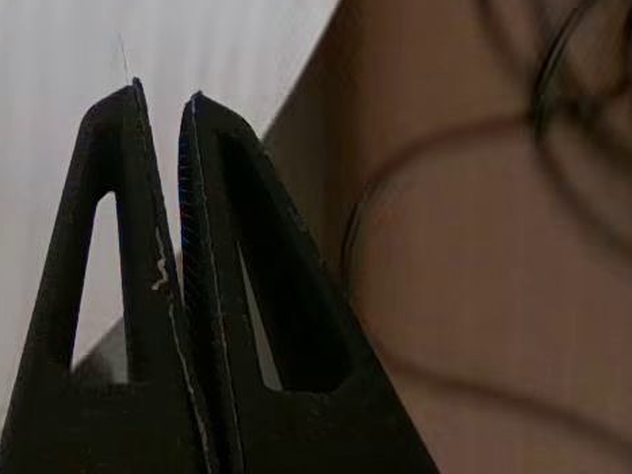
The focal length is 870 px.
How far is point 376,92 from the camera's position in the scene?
0.494 m

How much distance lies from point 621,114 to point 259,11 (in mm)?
363

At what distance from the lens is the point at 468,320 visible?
521 mm

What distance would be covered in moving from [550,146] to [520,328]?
101 millimetres

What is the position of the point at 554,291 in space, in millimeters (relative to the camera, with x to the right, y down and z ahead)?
(124, 28, 526)

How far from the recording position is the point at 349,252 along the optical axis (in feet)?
1.645

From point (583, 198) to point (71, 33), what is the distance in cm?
38.4

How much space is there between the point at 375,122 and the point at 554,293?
0.445 ft

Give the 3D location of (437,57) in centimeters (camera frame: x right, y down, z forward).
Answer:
(6.3, -9.8, 49.6)

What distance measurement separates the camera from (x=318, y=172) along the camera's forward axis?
0.494m

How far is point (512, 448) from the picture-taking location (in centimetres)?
53.7

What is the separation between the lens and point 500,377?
529 millimetres

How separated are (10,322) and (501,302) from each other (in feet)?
1.191

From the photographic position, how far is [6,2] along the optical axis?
18.7 centimetres

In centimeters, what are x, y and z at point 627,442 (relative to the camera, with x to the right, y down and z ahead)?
(16.4, 11.1, 54.5)

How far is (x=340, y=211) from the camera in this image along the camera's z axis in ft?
1.635

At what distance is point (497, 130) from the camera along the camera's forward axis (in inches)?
19.97
